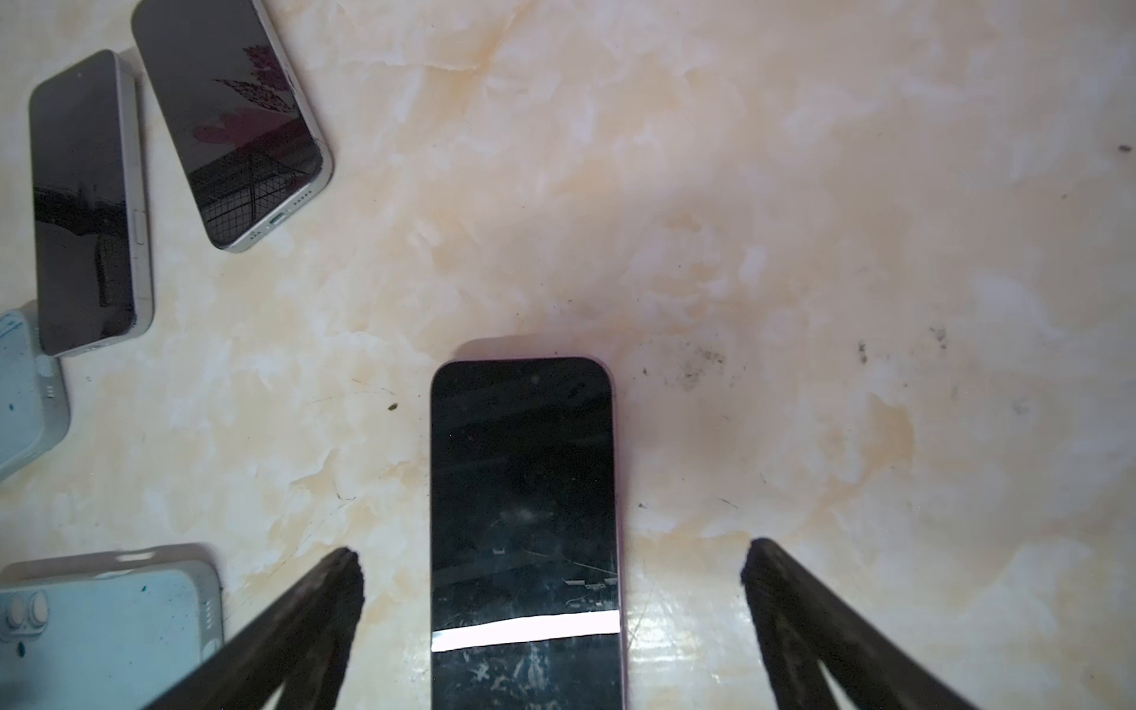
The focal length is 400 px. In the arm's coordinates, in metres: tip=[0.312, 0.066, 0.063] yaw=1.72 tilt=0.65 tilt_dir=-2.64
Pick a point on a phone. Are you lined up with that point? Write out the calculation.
Phone: at (254, 154)
Going straight down, the gripper lands at: (579, 511)
Error right in the picture ≈ -0.150 m
Error up in the picture ≈ 0.143 m
Picture right, in the arm's axes = (cos(yaw), sin(yaw)) = (cos(1.72), sin(1.72)) = (-0.149, 0.989)
Picture up, in the arm's axes = (-sin(yaw), cos(yaw)) = (-0.989, -0.149)
Move = error right × picture right + error up × picture up = -0.150 × (-0.149, 0.989) + 0.143 × (-0.989, -0.149) = (-0.119, -0.170) m
New position = tip + move = (0.312, 0.066) + (-0.119, -0.170) = (0.193, -0.104) m
Distance to move = √((-0.119)² + (-0.170)²) = 0.208 m
Lined up (within 0.02 m)? 0.208 ≥ 0.02, so no
